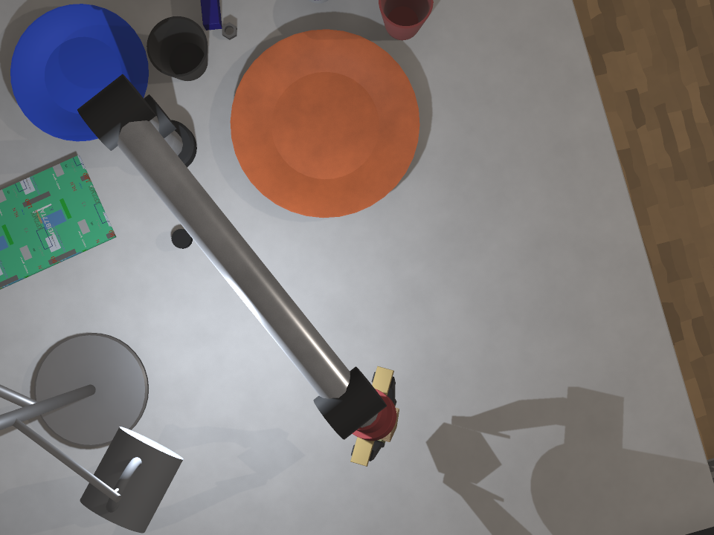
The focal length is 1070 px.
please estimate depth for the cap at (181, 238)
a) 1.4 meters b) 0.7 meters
a)
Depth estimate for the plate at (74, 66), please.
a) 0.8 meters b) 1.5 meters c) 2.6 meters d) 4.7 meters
b)
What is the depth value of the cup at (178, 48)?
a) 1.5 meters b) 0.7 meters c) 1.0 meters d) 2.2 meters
a)
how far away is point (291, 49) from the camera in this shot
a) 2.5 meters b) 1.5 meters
b)
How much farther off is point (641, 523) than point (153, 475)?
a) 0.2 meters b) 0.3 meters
b)
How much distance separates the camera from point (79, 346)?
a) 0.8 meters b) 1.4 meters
b)
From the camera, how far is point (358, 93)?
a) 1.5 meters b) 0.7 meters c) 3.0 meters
a)
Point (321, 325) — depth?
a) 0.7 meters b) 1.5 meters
b)
